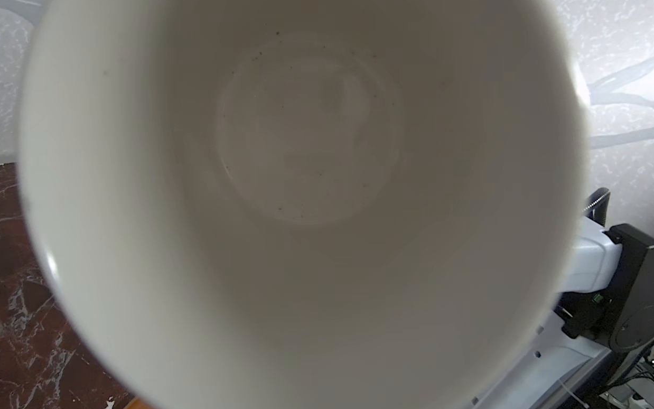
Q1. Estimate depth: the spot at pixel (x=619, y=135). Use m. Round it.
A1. 0.71 m

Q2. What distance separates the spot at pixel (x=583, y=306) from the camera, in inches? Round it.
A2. 16 in

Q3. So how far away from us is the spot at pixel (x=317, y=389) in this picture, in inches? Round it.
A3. 3 in

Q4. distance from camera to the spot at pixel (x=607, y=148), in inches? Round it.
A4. 28 in

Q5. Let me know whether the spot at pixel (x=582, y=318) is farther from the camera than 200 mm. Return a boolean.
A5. true

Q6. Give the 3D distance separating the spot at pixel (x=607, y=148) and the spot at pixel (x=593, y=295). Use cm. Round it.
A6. 44 cm

